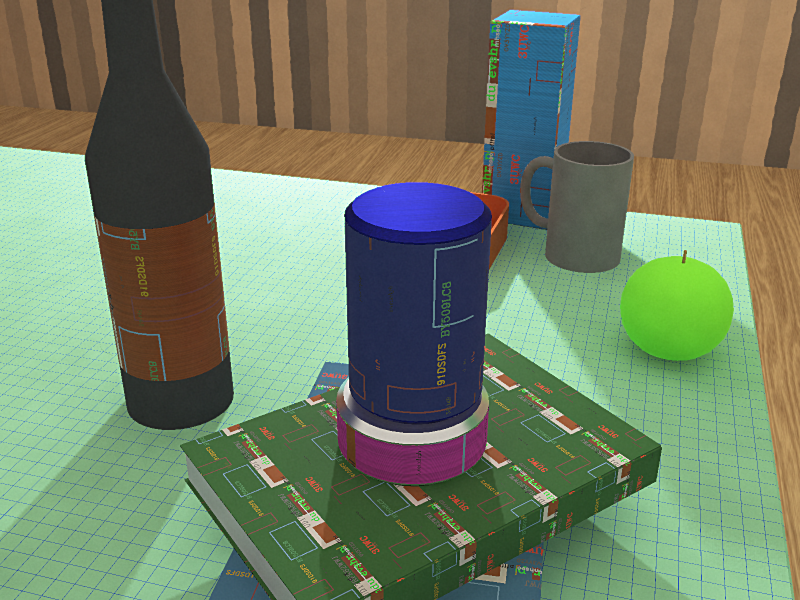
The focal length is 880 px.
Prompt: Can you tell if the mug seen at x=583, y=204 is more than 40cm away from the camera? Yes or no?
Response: Yes

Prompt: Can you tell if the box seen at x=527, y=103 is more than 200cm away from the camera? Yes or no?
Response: No

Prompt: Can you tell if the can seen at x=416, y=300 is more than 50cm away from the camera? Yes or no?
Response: No

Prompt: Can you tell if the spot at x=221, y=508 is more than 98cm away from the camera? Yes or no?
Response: No

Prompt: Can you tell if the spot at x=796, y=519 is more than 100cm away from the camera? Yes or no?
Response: Yes

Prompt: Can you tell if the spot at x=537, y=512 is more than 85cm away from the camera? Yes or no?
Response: No

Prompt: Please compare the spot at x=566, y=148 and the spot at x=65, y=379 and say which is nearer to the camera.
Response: spot at x=65, y=379

